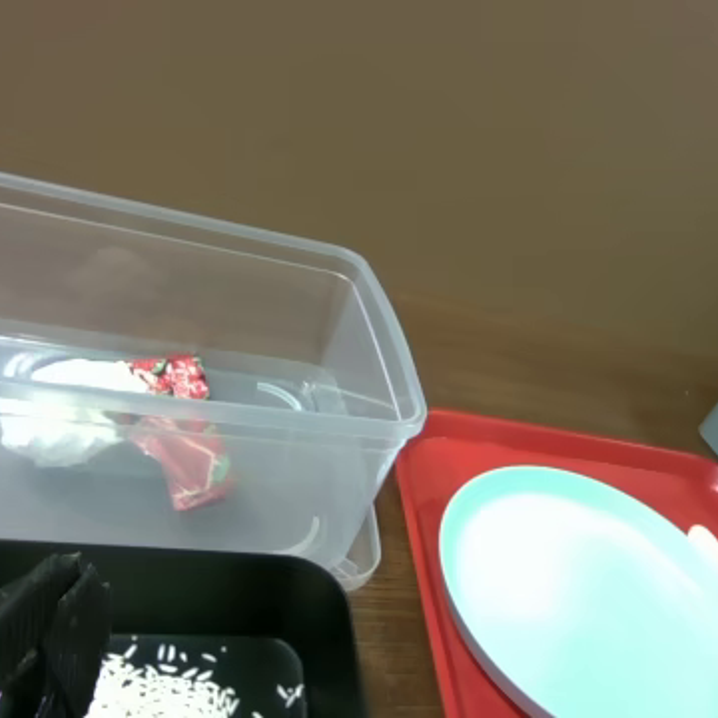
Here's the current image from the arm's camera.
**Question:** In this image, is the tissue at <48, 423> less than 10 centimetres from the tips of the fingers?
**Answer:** nope

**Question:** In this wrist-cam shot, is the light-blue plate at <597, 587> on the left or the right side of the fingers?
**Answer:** right

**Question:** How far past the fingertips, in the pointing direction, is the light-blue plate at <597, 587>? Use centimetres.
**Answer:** 20.1

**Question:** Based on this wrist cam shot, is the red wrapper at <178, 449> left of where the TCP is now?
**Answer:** yep

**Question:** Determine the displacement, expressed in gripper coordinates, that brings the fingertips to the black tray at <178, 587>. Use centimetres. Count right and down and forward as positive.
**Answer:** (-9.4, 12.0, 11.8)

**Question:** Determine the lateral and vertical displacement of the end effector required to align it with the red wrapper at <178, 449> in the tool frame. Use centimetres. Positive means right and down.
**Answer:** (-8.9, 6.4)

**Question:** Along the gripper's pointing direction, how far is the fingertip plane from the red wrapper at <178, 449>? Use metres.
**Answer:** 0.131

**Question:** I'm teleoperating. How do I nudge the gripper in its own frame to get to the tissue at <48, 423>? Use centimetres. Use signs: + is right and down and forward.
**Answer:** (-12.7, 4.5, 11.9)

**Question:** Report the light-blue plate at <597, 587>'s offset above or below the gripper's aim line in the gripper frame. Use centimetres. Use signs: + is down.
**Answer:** 20.3

